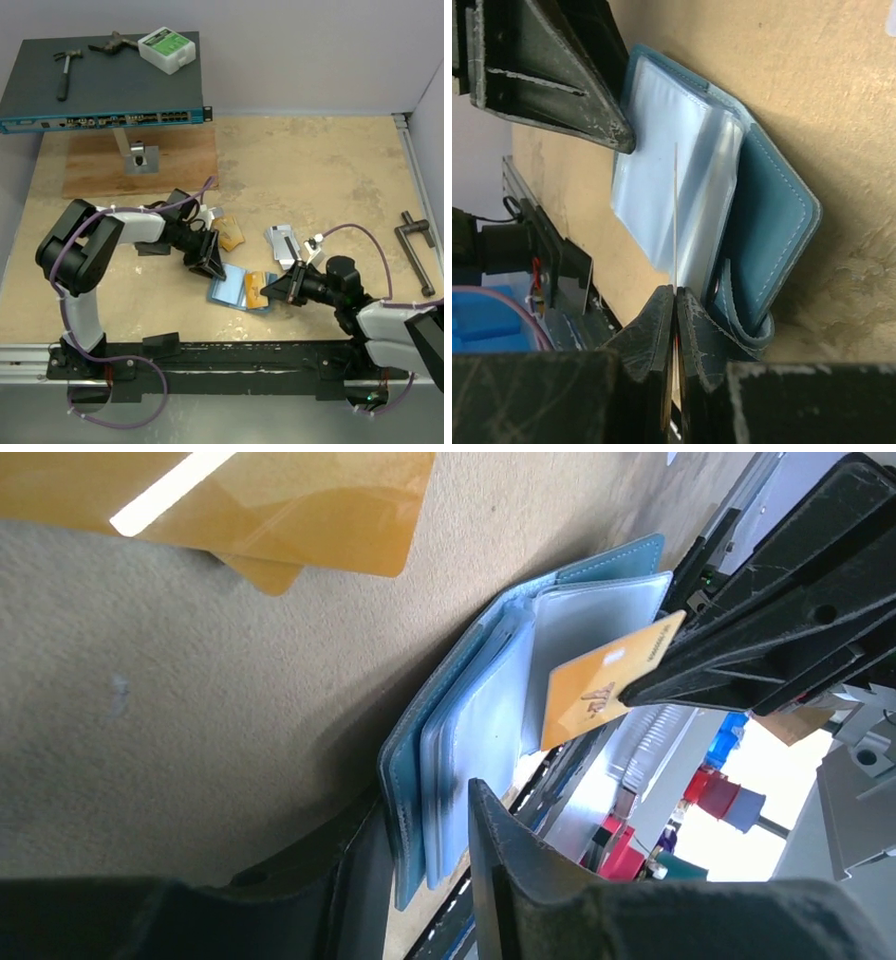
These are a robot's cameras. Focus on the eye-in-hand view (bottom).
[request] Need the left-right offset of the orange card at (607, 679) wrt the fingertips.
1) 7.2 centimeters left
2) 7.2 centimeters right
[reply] 2) 7.2 centimeters right
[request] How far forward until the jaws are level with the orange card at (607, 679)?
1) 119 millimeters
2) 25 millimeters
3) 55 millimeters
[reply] 3) 55 millimeters
